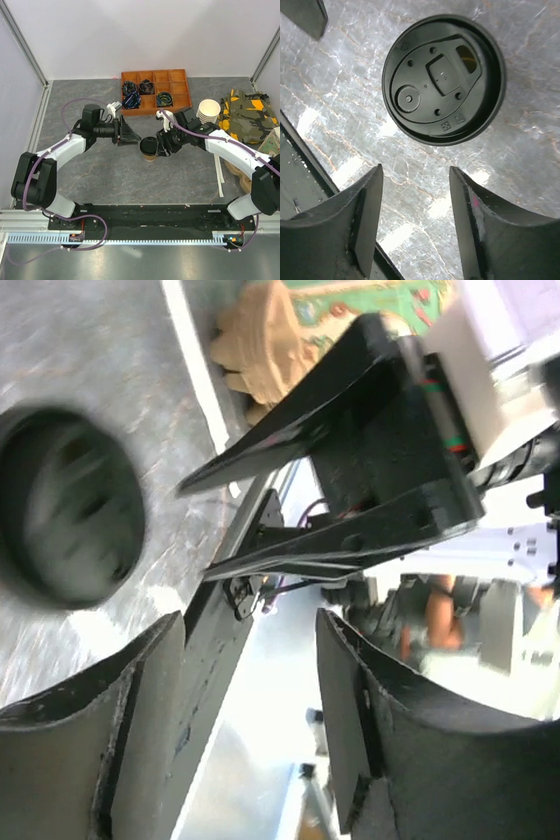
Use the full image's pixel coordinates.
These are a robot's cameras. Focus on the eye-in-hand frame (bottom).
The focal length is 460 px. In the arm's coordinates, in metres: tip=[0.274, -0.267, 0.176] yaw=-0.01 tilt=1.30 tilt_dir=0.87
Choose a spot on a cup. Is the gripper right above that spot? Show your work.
Cup: at (36, 507)
Going straight down, the gripper lands at: (58, 604)
Offset right in the image ≈ -0.018 m
Offset up in the image ≈ 0.037 m
Image right, in the arm's axes = (cos(yaw), sin(yaw)) = (cos(-0.01), sin(-0.01)) = (1.000, -0.010)
Image up, in the arm's axes = (-sin(yaw), cos(yaw)) = (0.010, 1.000)
Move = offset right × image right + offset up × image up = -0.018 × (1.000, -0.010) + 0.037 × (0.010, 1.000) = (-0.018, 0.037) m
New position = tip + move = (0.274, -0.267) + (-0.018, 0.037) = (0.256, -0.230) m
Distance to move = √((-0.018)² + 0.037²) = 0.041 m
Lined up (within 0.02 m)? 0.041 ≥ 0.02, so no
